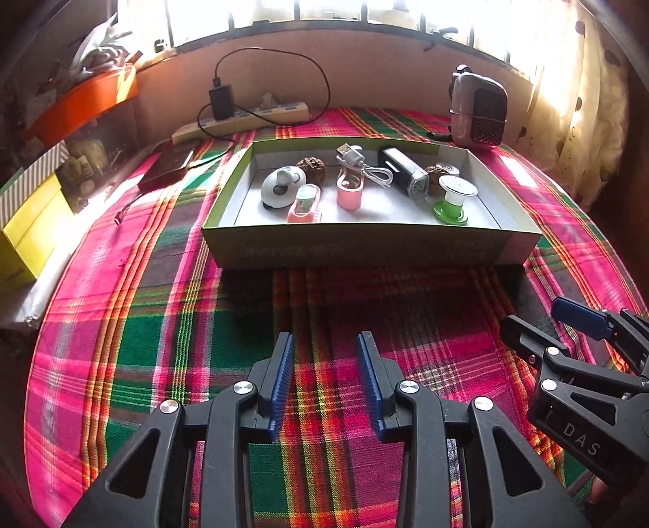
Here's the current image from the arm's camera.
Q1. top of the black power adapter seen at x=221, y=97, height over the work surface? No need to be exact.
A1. 8 cm.

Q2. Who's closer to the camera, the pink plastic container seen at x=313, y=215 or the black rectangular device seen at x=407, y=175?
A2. The pink plastic container.

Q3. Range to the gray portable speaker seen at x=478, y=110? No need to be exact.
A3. 26 cm.

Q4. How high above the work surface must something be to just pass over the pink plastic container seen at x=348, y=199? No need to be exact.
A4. 2 cm.

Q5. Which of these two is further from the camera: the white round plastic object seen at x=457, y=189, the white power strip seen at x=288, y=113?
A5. The white power strip.

